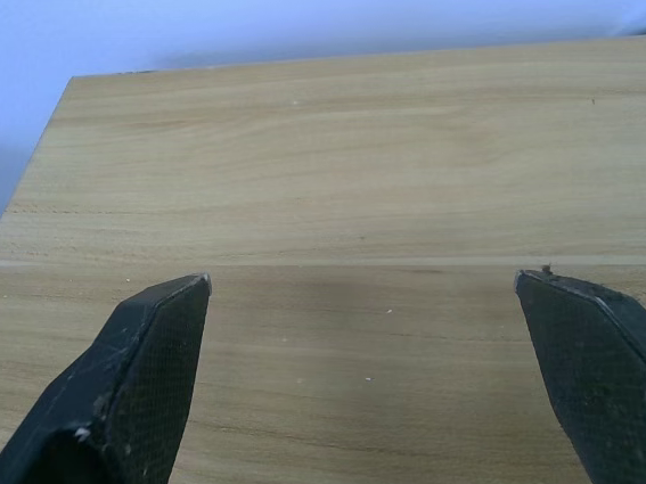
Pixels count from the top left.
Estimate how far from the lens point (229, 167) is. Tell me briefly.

In camera coordinates, point (229, 167) has a depth of 17.7cm.

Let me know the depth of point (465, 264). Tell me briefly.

The distance between the lens and point (465, 264) is 13.6cm.

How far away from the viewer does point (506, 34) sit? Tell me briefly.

From where the picture was taken, point (506, 34) is about 19.6cm away.

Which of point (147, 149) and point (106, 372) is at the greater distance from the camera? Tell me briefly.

Comparing how far point (147, 149) and point (106, 372) are from the camera, the farther is point (147, 149).

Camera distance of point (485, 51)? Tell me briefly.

Point (485, 51) appears at a camera distance of 19.0cm.

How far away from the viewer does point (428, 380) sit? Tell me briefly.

Along the camera's viewing axis, point (428, 380) is 11.6cm out.

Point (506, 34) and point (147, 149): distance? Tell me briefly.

As the crow flies, point (506, 34) to point (147, 149) is 16.1cm.

